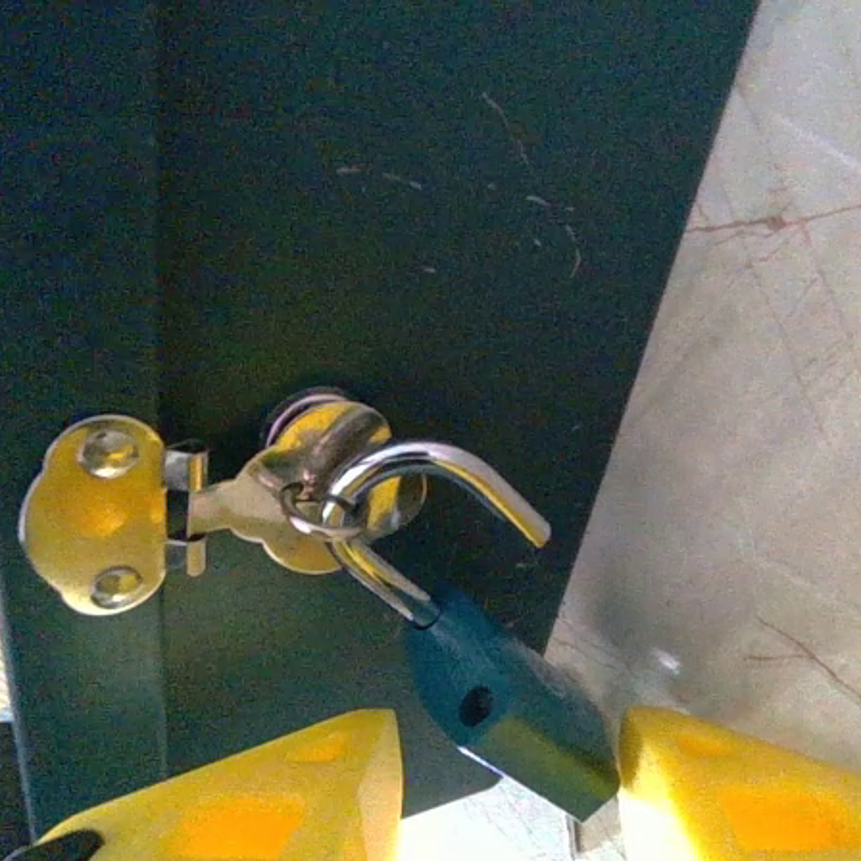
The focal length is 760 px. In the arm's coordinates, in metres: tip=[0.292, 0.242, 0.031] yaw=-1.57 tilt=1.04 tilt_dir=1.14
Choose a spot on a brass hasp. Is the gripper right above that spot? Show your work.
Brass hasp: at (104, 508)
Where the gripper would land: (508, 748)
Gap right in the image ≈ -0.002 m
Gap up in the image ≈ 0.033 m
Image right, in the arm's axes = (cos(yaw), sin(yaw)) = (cos(-1.57), sin(-1.57)) = (0.001, -1.000)
Image up, in the arm's axes = (-sin(yaw), cos(yaw)) = (1.000, 0.001)
Move = gap right × image right + gap up × image up = -0.002 × (0.001, -1.000) + 0.033 × (1.000, 0.001) = (0.033, 0.002) m
Target = tip + move = (0.292, 0.242) + (0.033, 0.002) = (0.325, 0.244) m
Distance to move = √(0.033² + 0.002²) = 0.033 m
Lined up (within 0.02 m)? 0.033 ≥ 0.02, so no
